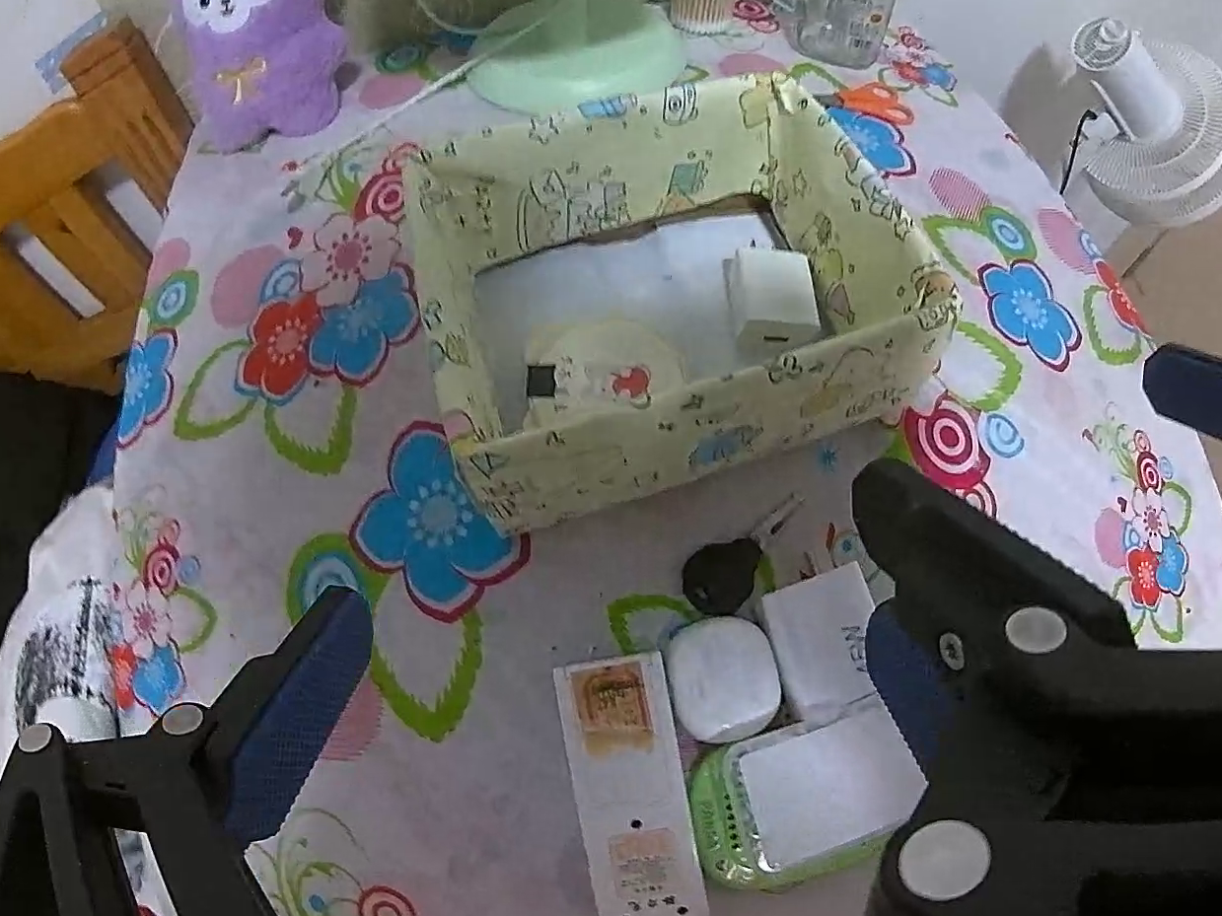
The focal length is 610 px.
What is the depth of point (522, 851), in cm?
21.2
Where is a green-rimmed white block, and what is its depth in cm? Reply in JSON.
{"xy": [807, 808], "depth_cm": 18.7}
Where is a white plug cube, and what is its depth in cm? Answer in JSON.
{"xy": [772, 305], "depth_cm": 28.5}
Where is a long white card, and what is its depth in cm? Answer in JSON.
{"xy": [624, 778], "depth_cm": 21.0}
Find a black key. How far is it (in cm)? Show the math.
Pixel: (720, 571)
Edge pixels: (682, 580), (757, 575)
Span in the image = √((757 - 682)² + (580 - 575)²) = 75 px
True span ≈ 3.4 cm
Depth = focal length × true span / span in the image = 610 × 3.4 / 75 = 27.7 cm
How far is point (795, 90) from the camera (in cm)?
26.2
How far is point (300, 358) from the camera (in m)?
0.32
